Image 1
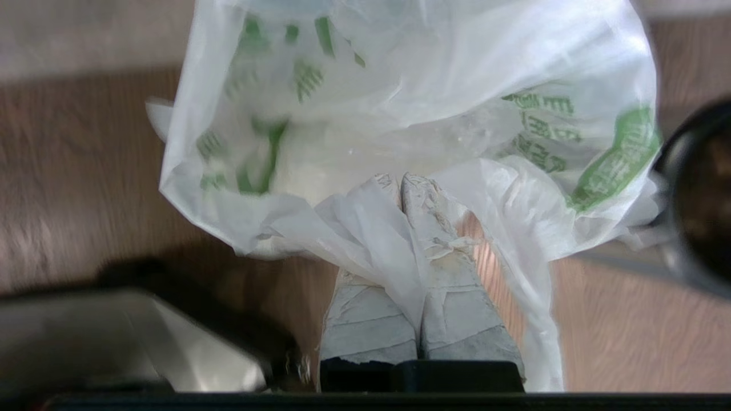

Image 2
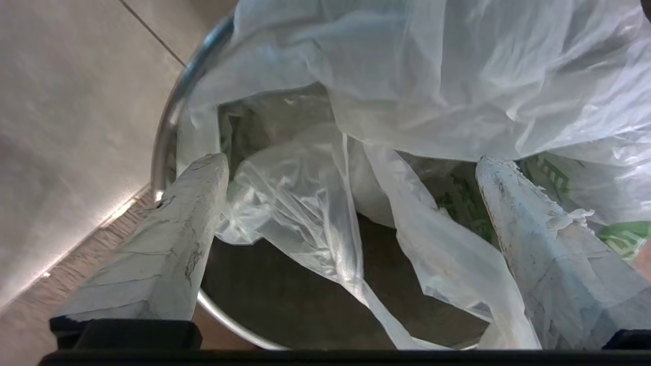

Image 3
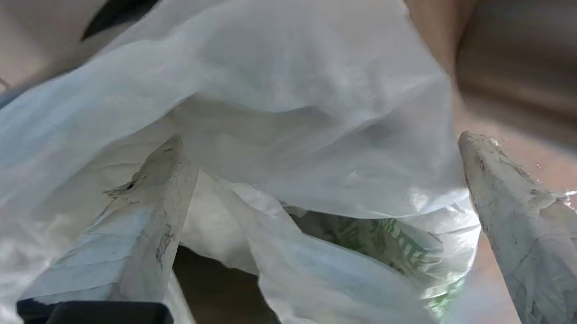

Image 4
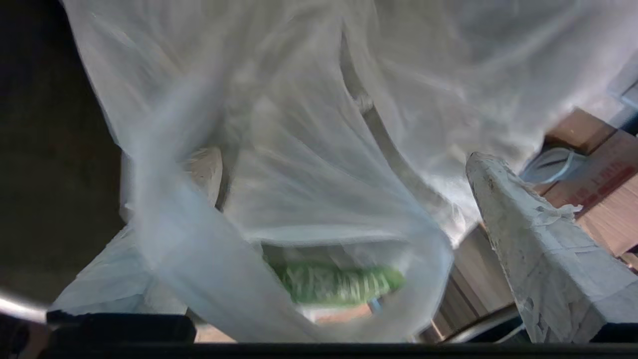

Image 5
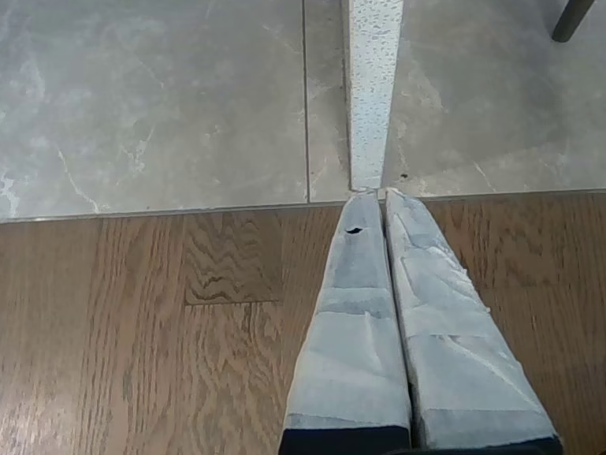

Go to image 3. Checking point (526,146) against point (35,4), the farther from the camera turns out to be point (526,146).
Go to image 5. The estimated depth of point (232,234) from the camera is 0.713 m.
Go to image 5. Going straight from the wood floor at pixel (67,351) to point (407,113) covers 0.568 m.
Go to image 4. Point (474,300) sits 0.388 m from the camera.
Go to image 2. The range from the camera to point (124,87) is 0.375 m.
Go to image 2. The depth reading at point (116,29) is 0.347 m.
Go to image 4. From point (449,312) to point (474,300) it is 0.033 m.
